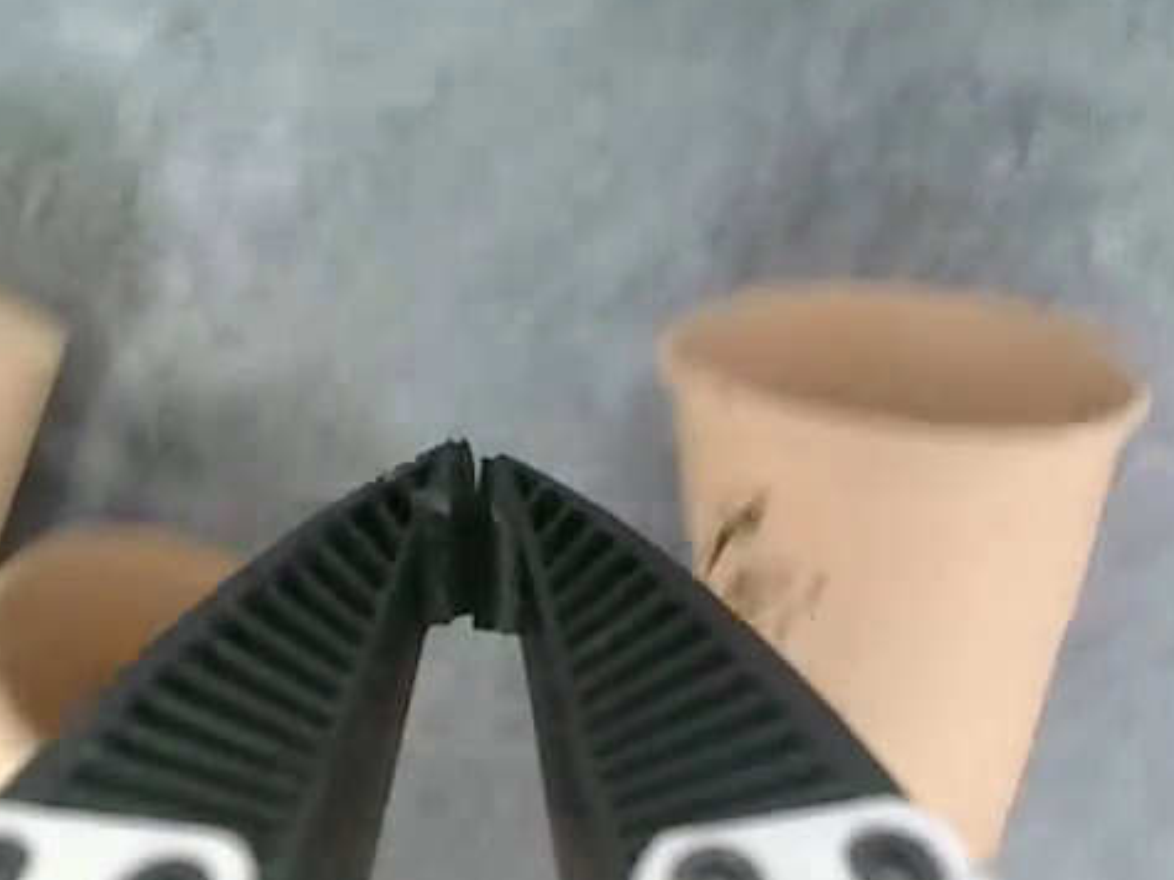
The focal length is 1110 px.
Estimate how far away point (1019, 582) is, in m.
0.165
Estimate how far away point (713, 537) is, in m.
0.178
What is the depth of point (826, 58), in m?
0.212
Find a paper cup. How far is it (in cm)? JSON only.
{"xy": [898, 451], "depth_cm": 15.3}
